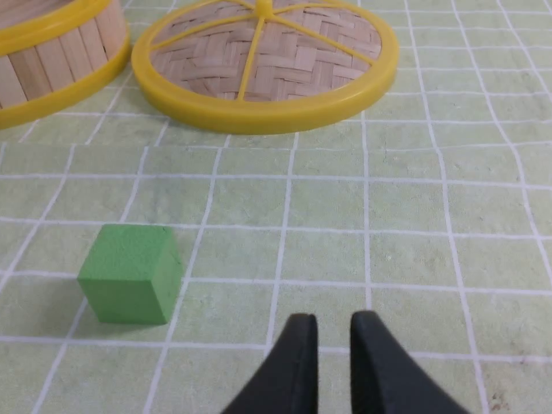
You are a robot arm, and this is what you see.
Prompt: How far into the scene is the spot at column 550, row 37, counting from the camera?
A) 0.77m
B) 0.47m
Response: B)

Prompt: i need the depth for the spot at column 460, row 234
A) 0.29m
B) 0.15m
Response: A)

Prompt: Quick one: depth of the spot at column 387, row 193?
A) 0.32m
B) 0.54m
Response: A)

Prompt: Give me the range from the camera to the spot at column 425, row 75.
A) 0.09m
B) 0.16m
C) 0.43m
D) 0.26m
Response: C)

